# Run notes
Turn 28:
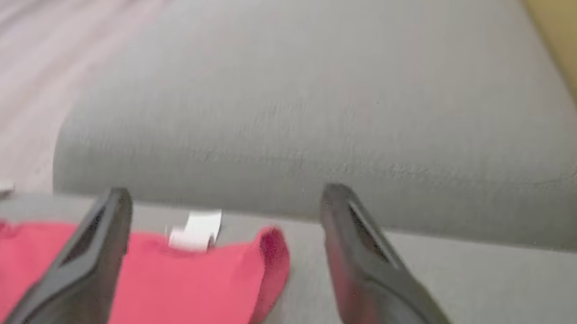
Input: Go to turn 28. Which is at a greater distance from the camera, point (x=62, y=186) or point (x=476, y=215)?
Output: Probably point (x=62, y=186).
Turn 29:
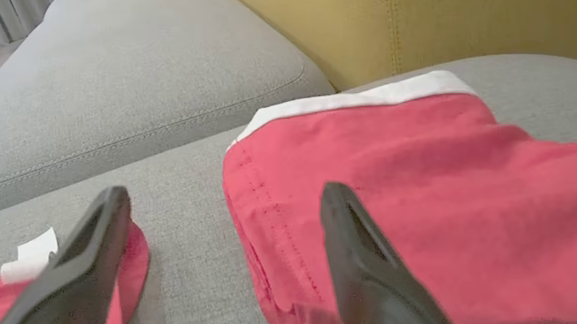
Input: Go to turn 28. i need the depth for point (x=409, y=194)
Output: It's roughly 42.7cm from the lens.
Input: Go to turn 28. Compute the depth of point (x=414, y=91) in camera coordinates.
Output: Approximately 47.9cm.
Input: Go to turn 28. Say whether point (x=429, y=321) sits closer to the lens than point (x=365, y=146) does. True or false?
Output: True.
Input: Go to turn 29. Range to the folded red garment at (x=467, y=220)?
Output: 18.2cm from the camera.
